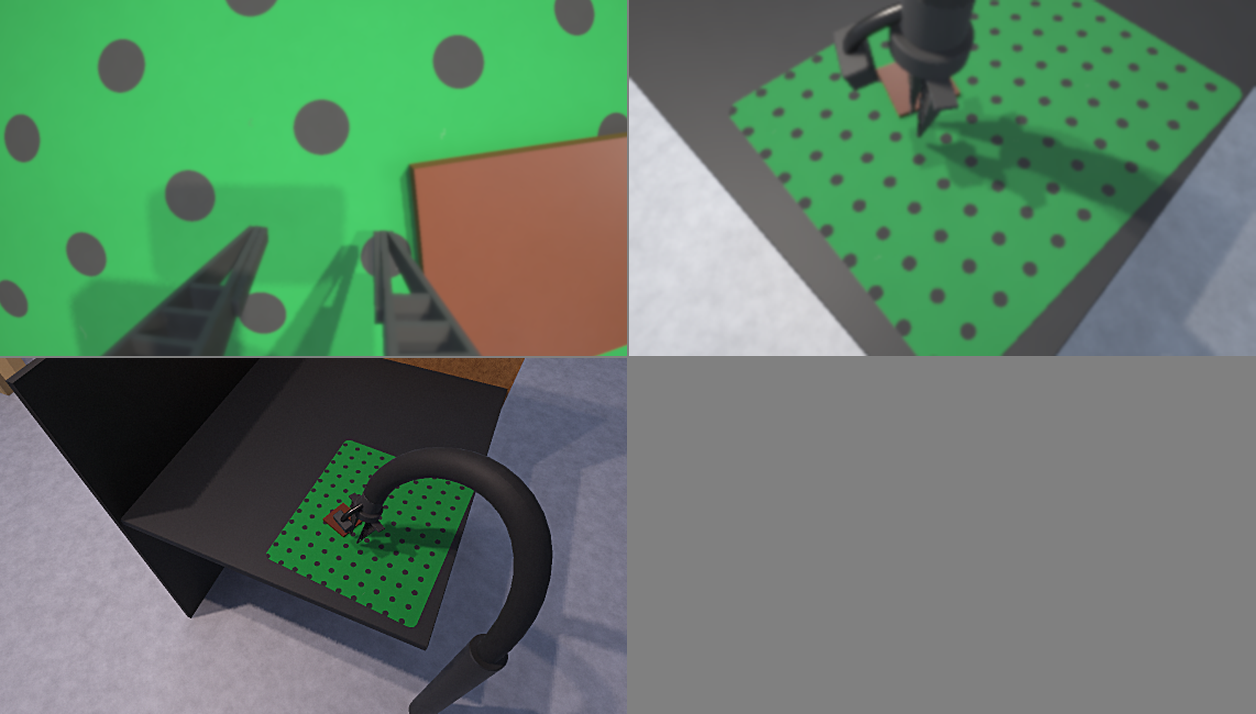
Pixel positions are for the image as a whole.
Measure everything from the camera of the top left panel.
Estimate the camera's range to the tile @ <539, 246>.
12.9 cm.
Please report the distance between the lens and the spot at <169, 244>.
It's about 13.6 cm away.
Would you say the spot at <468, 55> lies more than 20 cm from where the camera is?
No
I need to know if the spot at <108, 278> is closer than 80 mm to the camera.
No
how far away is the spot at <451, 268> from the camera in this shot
Looks like 13.0 cm.
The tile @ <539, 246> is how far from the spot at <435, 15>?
Around 7.9 cm, point to point.
